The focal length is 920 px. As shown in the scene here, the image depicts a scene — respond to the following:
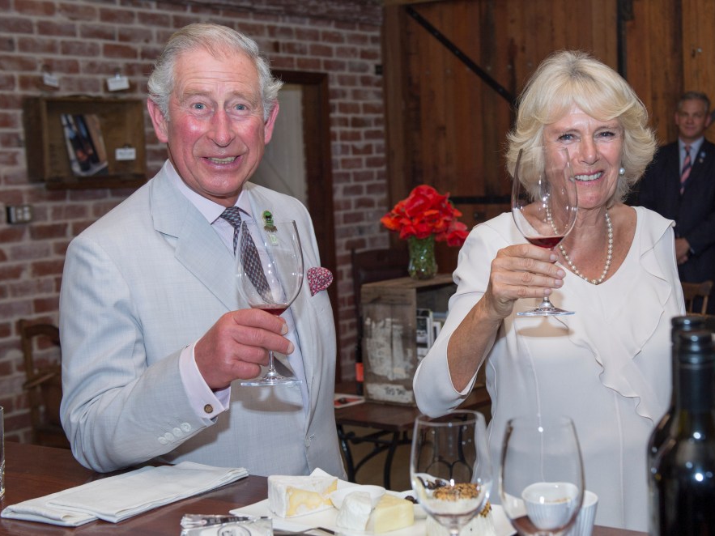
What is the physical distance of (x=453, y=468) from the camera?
3.34ft

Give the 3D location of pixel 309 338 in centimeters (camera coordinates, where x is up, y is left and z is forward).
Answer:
(-15, 10, 192)

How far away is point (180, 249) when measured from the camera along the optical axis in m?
1.84

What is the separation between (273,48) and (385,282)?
328cm

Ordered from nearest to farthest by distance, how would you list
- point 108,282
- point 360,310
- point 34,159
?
1. point 108,282
2. point 360,310
3. point 34,159

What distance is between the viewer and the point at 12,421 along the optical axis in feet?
15.2

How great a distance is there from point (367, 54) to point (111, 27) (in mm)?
2291

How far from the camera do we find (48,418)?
4513 millimetres

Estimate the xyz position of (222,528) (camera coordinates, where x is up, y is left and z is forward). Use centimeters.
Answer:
(-35, 18, 122)

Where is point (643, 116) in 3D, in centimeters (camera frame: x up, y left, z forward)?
(34, -65, 210)

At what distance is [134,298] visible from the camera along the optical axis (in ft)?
5.73

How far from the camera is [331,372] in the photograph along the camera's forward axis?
6.56 feet

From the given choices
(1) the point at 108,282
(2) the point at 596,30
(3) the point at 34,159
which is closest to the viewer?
(1) the point at 108,282

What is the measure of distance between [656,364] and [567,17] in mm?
4861

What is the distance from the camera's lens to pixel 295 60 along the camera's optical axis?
6.29m

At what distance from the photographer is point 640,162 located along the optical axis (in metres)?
2.18

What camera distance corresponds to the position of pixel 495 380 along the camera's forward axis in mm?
1954

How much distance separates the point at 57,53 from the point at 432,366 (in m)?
3.74

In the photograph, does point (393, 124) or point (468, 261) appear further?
point (393, 124)

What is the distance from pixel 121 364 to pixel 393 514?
66 centimetres

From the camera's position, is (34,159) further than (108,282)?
Yes

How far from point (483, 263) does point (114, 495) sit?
889mm

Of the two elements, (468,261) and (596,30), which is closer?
(468,261)
